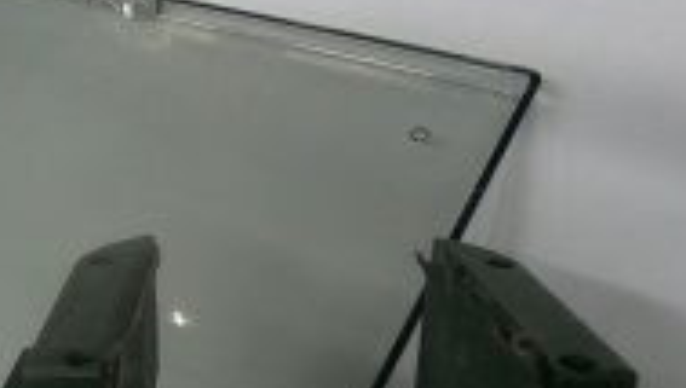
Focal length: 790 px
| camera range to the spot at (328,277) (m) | 0.140 |
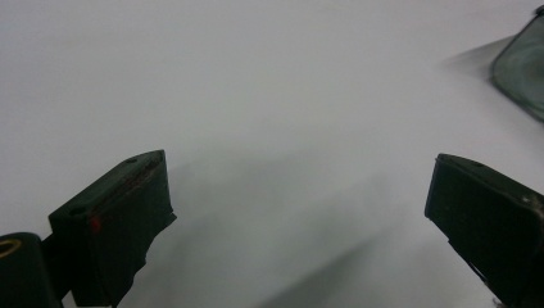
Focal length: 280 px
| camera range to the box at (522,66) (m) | 0.176 |
